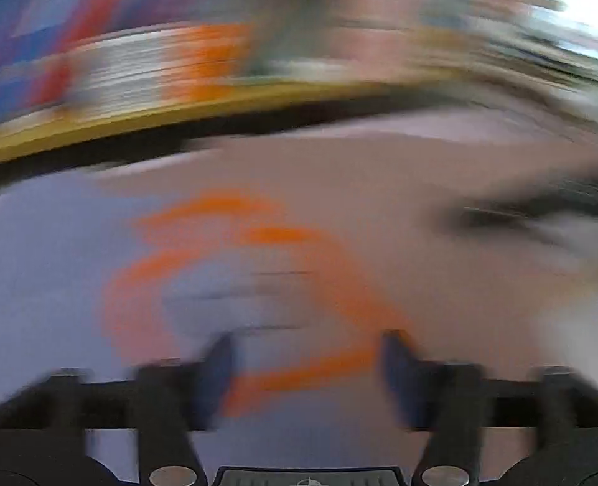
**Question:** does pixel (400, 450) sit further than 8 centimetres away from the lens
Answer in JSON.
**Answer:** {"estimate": true}

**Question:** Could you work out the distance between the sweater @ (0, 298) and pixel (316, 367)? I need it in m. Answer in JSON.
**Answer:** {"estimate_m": 0.197}

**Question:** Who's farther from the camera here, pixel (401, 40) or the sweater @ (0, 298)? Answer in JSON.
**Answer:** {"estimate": "pixel (401, 40)"}

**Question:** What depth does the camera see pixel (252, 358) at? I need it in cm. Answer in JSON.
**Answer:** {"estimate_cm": 23.0}

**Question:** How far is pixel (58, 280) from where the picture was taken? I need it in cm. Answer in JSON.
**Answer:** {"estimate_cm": 26.4}

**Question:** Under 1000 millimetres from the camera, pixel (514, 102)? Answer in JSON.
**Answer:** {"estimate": true}

